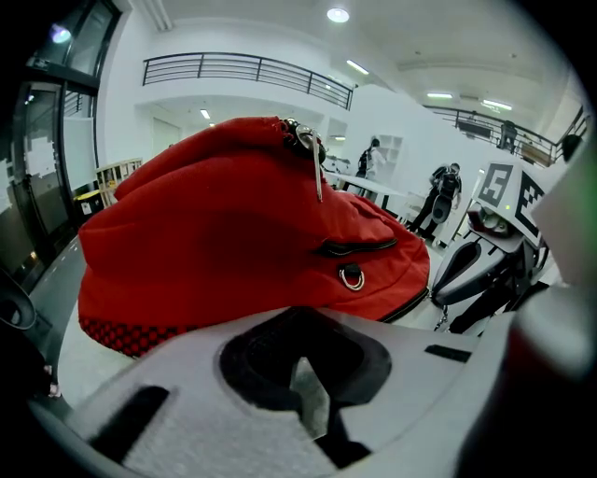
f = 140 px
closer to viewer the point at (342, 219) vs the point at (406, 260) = The point at (342, 219).
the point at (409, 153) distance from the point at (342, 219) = 147 inches.
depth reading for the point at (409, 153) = 92 inches.
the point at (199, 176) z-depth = 2 inches.
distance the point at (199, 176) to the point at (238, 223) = 1 inch.
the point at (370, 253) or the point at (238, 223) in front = The point at (238, 223).
